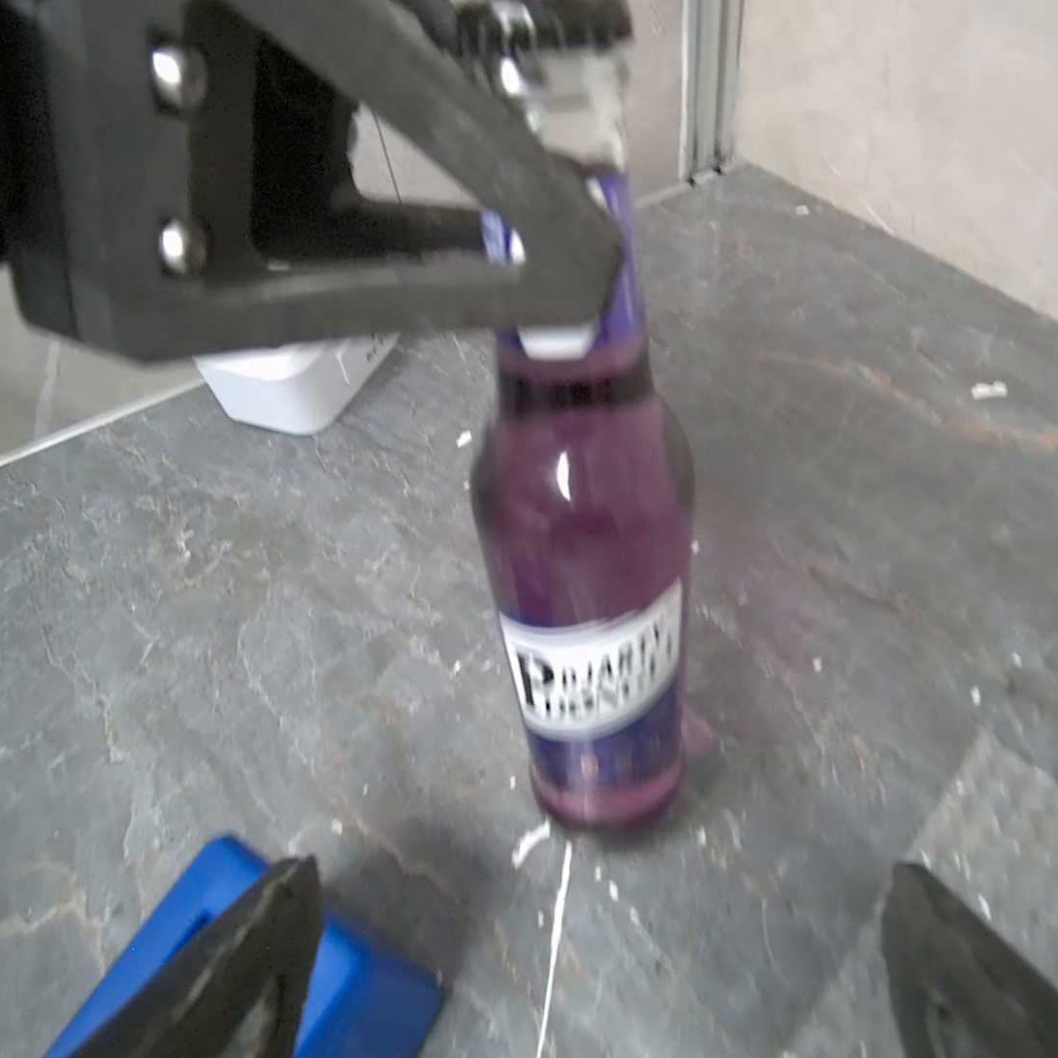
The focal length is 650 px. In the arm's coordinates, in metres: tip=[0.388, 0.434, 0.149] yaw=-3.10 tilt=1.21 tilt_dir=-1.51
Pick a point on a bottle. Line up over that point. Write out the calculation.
Bottle: at (580, 483)
Where the gripper would land: (637, 1030)
Gap right in the image ≈ -0.005 m
Gap up in the image ≈ 0.061 m
Image right, in the arm's axes = (cos(yaw), sin(yaw)) = (cos(-3.10), sin(-3.10)) = (-0.999, -0.042)
Image up, in the arm's axes = (-sin(yaw), cos(yaw)) = (0.042, -0.999)
Move = gap right × image right + gap up × image up = -0.005 × (-0.999, -0.042) + 0.061 × (0.042, -0.999) = (0.008, -0.061) m
Goal = tip + move = (0.388, 0.434) + (0.008, -0.061) = (0.396, 0.373) m
Distance to move = √(0.008² + (-0.061)²) = 0.062 m
Lined up before moving (within 0.02 m)? 0.062 ≥ 0.02, so no
